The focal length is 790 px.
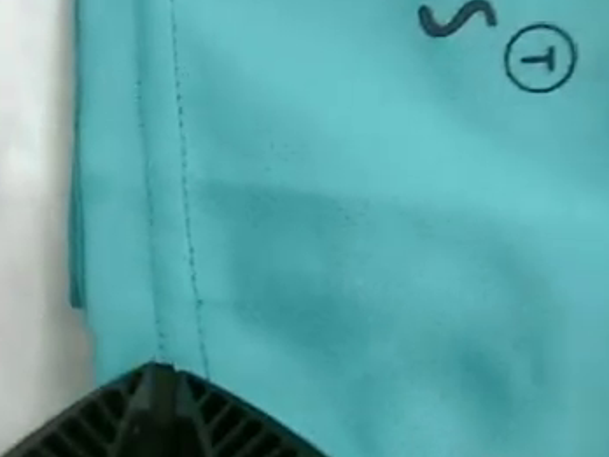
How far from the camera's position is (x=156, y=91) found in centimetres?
13.8

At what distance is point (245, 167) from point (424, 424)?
53mm

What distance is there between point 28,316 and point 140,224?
27 millimetres

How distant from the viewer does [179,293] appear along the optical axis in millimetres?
135

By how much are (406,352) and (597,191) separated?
0.134 feet

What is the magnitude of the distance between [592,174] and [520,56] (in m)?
0.023

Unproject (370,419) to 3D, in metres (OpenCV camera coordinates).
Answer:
(0.011, 0.033, 0.136)

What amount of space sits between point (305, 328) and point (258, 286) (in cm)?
1.1

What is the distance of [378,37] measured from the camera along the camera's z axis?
0.141m

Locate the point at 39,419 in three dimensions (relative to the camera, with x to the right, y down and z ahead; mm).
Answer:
(-47, 34, 135)

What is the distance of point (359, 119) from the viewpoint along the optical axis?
13.9 centimetres

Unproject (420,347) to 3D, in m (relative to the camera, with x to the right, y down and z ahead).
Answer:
(0.020, 0.020, 0.136)

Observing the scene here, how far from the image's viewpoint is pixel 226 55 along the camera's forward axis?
0.458 feet

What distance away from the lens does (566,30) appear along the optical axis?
5.49 inches

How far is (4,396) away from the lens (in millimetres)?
135

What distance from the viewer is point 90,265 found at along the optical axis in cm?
13.3

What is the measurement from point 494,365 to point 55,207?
8.1cm

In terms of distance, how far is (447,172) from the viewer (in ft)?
0.451
